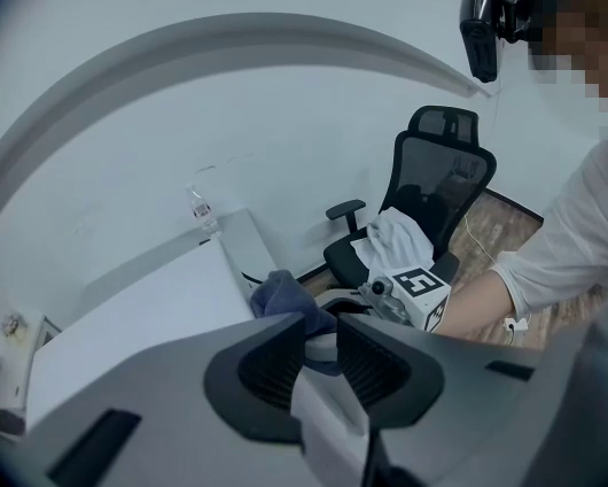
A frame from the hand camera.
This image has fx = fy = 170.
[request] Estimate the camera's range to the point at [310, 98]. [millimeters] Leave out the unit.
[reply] 634
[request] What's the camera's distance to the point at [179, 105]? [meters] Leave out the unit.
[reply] 0.456
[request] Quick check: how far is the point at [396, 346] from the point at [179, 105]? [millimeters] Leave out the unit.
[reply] 834
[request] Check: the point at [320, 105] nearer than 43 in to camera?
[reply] Yes.
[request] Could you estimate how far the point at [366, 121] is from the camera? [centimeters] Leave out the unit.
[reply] 80.5
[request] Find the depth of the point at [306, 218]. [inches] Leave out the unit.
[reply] 39.3
